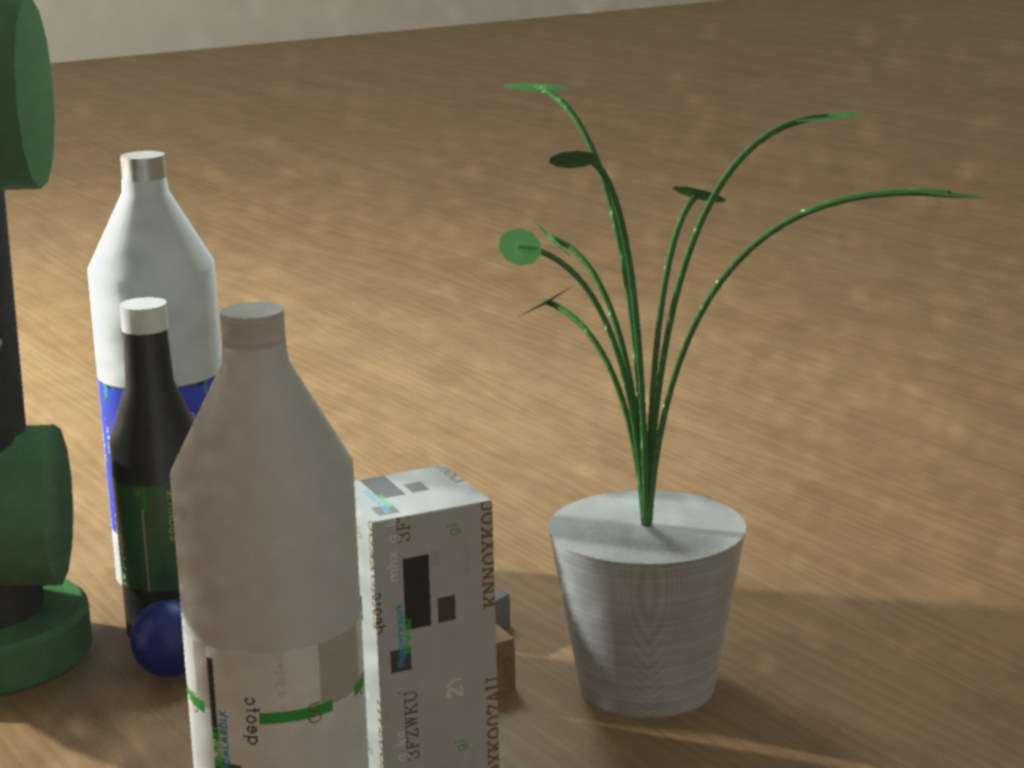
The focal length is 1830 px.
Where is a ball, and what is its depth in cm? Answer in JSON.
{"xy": [159, 639], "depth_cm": 116.6}
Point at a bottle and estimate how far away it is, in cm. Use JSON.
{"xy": [146, 458], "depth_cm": 119.7}
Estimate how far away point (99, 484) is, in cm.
154.2
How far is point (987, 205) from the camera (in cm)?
252.5
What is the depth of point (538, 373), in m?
1.818
